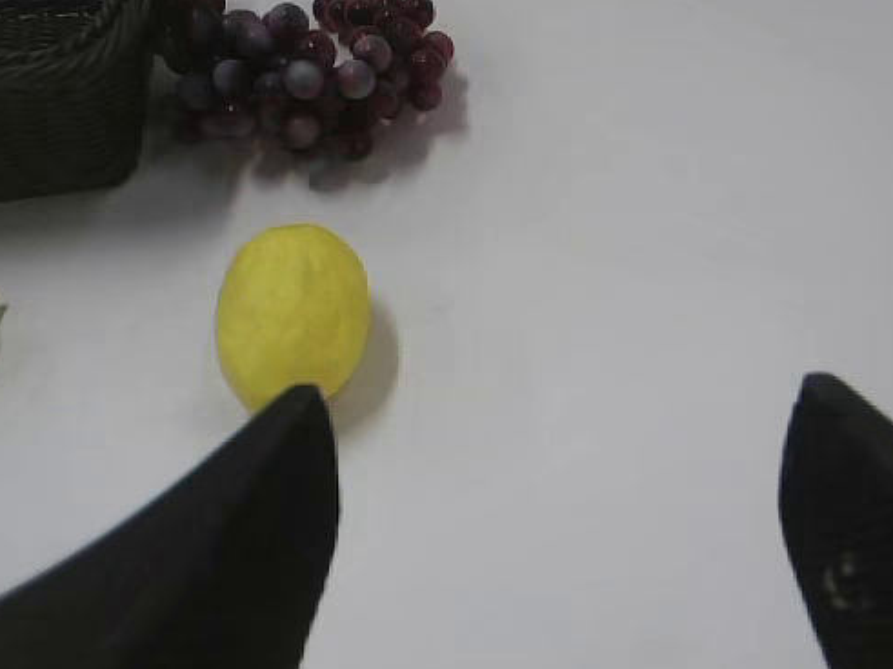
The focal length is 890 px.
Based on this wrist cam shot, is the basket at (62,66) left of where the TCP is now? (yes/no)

yes

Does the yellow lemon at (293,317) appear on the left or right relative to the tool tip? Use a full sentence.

In the photo, the yellow lemon at (293,317) is found to the left of the gripper.

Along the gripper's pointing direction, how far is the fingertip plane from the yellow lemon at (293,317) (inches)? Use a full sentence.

The remaining forward travel before the fingers are even with the yellow lemon at (293,317) is 8.4 in.

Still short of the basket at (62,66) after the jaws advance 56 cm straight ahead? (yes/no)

no

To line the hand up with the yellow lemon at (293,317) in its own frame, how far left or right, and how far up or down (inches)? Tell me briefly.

Move the gripper 4.1 in left and 3.5 in down.

